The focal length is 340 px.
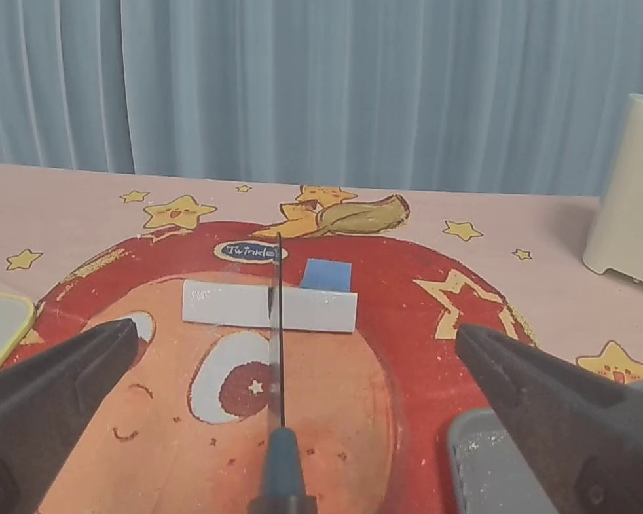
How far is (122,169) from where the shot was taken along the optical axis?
37.46 inches

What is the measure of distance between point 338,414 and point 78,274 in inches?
9.26

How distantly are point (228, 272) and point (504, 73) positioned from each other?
0.84 meters

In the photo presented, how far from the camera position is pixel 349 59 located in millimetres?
742

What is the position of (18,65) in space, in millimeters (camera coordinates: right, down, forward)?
(-1079, -600, 790)

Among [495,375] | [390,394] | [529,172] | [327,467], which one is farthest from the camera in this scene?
[529,172]

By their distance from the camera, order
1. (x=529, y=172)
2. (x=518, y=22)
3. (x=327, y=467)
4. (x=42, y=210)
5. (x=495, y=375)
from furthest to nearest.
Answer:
(x=529, y=172) → (x=518, y=22) → (x=42, y=210) → (x=327, y=467) → (x=495, y=375)

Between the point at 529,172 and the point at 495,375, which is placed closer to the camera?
the point at 495,375

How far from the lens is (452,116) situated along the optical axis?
0.81 metres

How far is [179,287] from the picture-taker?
26.2cm

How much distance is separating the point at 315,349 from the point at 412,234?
172 mm

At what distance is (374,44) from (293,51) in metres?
0.21

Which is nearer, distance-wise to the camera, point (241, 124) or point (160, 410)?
point (160, 410)

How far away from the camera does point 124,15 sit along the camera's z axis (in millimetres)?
654

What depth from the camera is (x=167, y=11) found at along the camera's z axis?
2.282 ft

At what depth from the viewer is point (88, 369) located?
76 mm

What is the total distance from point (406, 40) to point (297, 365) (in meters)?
0.79

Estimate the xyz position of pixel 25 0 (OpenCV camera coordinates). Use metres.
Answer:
(-0.977, -0.761, 0.643)

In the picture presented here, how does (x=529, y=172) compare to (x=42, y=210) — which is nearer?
(x=42, y=210)

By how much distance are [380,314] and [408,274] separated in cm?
5.6

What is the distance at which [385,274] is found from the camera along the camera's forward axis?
290 millimetres

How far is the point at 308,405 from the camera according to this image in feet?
0.62

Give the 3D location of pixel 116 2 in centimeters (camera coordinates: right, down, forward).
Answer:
(-58.0, -67.4, 66.5)
